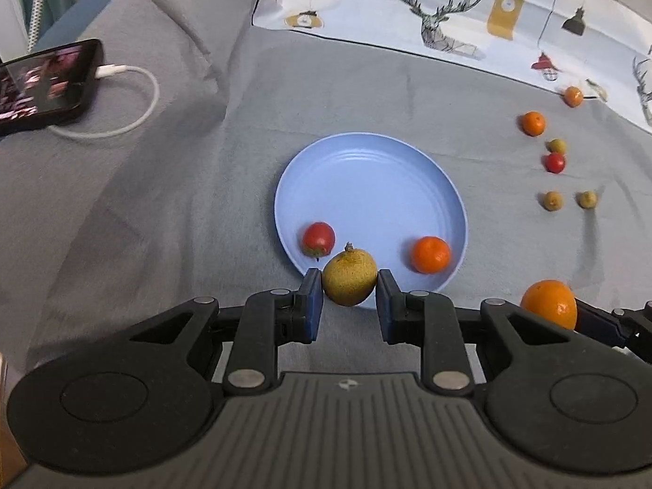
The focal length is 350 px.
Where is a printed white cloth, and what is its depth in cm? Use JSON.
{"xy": [455, 6], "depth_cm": 59.6}
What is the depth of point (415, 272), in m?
0.337
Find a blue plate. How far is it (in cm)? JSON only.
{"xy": [370, 179], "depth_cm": 38.4}
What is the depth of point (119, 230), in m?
0.204
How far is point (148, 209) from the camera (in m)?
0.245
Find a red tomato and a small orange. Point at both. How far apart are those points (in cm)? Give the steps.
Red tomato: at (554, 163), depth ≈ 45.4 cm
Small orange: at (430, 253), depth ≈ 32.5 cm
Difference in the image plane ≈ 24.7 cm
Depth difference = 45.4 - 32.5 = 12.9 cm
Distance = sqrt(difference in the image plane^2 + depth difference^2) = sqrt(24.7^2 + 12.9^2) = 27.9 cm
